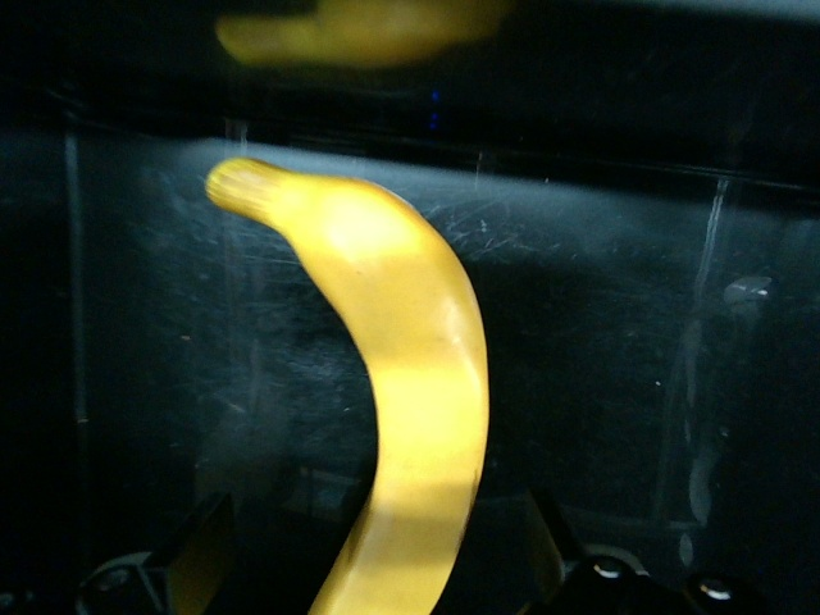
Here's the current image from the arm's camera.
The left/right displacement of the banana at (x=393, y=281) relative to the tool tip is 0.5 cm to the right.
In the tool frame, the banana at (x=393, y=281)'s up/down displacement from the approach line is 7.3 cm up.
